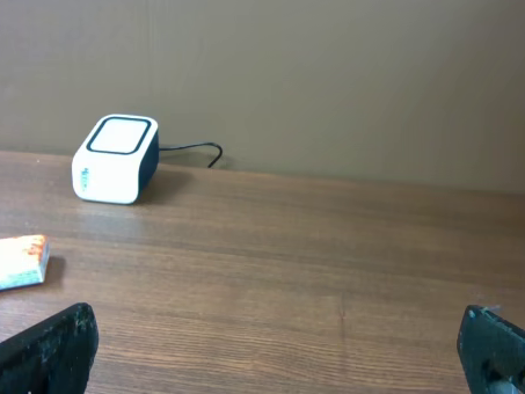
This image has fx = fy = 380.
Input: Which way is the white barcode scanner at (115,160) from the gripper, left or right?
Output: left
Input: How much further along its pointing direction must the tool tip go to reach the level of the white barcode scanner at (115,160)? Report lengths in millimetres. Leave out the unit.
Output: 382
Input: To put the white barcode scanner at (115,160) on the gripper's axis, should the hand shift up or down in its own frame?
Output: down
